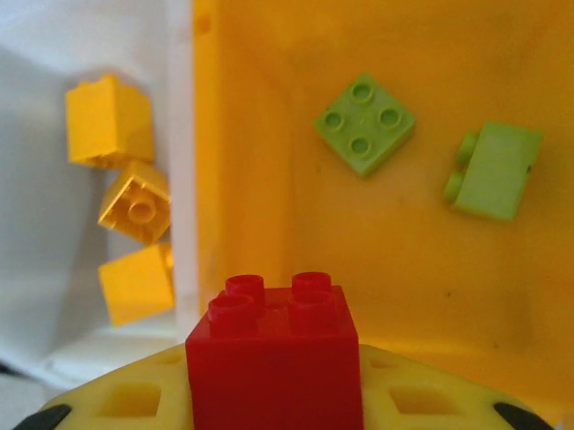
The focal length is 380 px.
Input: I'm trying to figure out how much farther back the white container at (26,277) is than the red lego at (276,359). Any idea (centimeters)?
Output: 12.6 cm
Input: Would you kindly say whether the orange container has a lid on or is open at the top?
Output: Open at the top
Input: More than 38 cm between the camera and the orange-yellow container at (433,277)? (Y/N)
Output: N
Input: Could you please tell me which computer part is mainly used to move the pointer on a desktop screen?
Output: The mouse
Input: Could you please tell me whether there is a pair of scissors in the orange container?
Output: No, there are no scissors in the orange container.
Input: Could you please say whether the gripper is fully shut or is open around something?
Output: The gripper is closed on a red block, with its fingers held apart by it.
